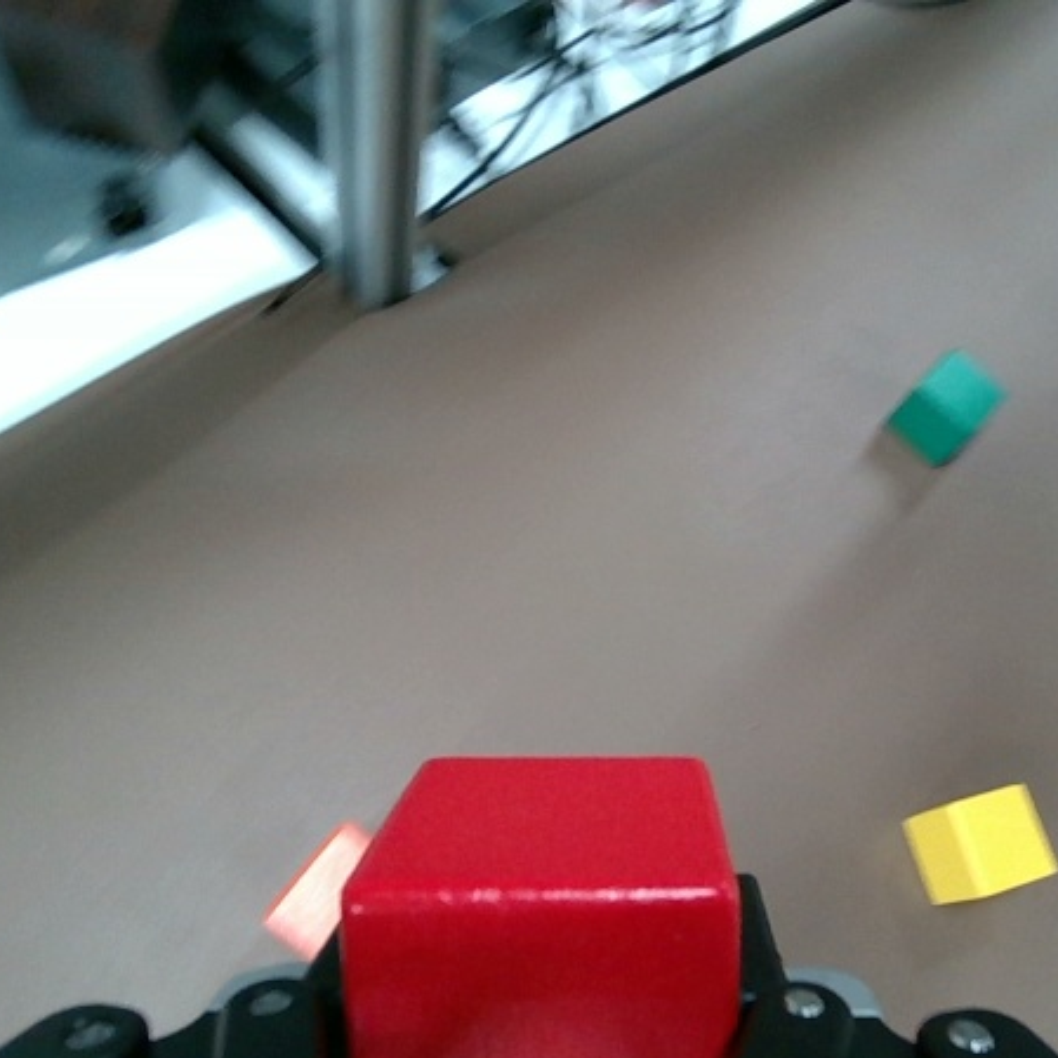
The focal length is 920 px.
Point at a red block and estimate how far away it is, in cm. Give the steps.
Pixel: (545, 913)
Edge pixels: (342, 944), (738, 944)
Span in the image = 738 - 342 = 396 px
Real span ≈ 4.9 cm
Distance = focal length * real span / span in the image = 920 * 4.9 / 396 = 11.4 cm
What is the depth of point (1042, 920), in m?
0.514
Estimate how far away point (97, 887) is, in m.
0.409
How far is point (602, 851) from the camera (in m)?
0.124
